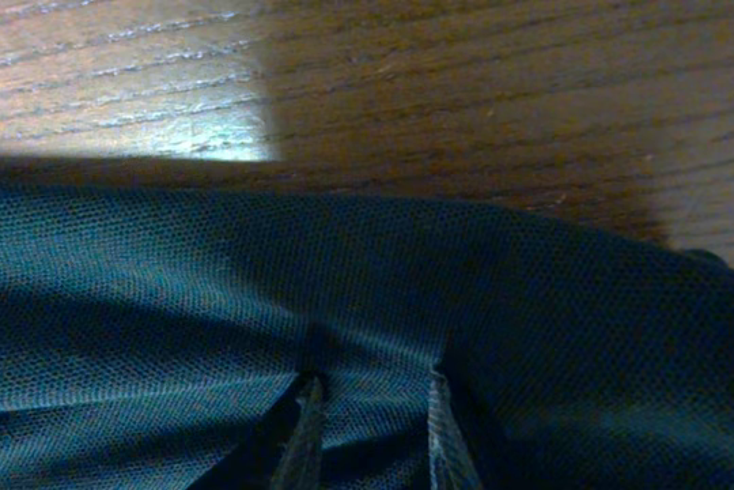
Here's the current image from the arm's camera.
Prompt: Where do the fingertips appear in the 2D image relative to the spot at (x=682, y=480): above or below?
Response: In the 2D image, the fingertips are above the spot at (x=682, y=480).

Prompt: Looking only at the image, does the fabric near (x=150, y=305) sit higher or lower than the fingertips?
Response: The fabric near (x=150, y=305) is higher in the image.

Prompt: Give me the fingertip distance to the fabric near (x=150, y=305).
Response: The fabric near (x=150, y=305) is 5.0 cm away.

